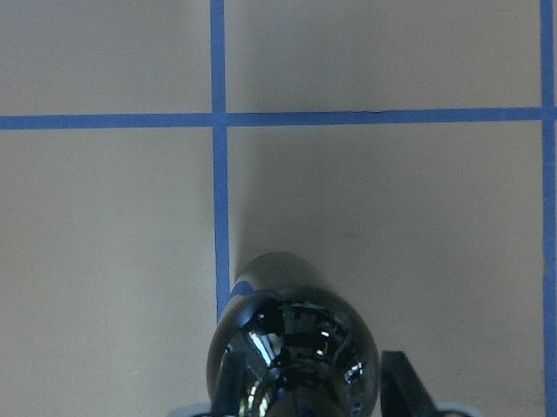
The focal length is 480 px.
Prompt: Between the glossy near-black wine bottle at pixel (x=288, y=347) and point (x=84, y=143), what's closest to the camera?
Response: Pretty sure it's the glossy near-black wine bottle at pixel (x=288, y=347).

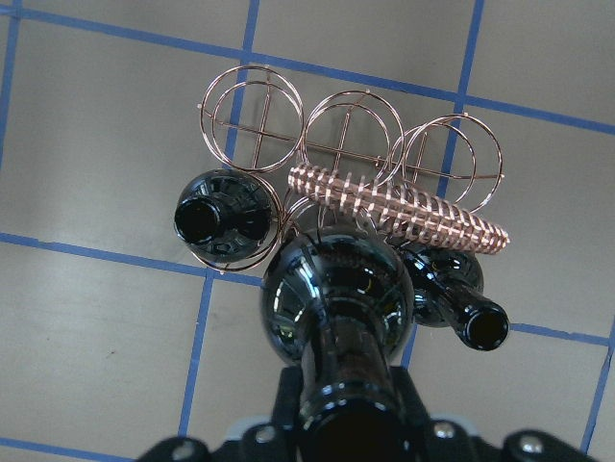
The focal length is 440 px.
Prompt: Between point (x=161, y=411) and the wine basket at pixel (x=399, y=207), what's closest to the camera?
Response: Pretty sure it's the wine basket at pixel (x=399, y=207).

